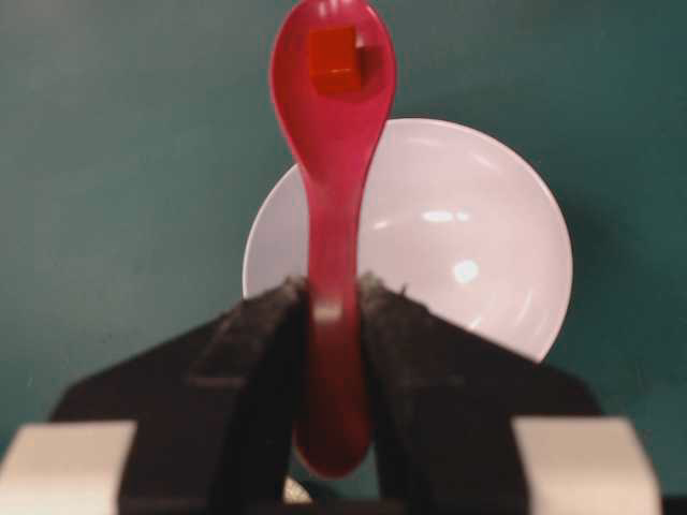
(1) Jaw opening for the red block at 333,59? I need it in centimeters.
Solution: 1.2 cm
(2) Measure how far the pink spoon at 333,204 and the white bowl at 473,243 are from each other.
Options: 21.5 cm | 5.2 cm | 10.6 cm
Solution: 21.5 cm
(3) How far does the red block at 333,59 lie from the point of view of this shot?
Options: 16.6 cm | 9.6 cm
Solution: 16.6 cm
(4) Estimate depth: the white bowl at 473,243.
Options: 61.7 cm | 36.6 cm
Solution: 36.6 cm
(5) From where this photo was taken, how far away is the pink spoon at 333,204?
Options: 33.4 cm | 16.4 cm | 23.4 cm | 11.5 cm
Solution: 16.4 cm
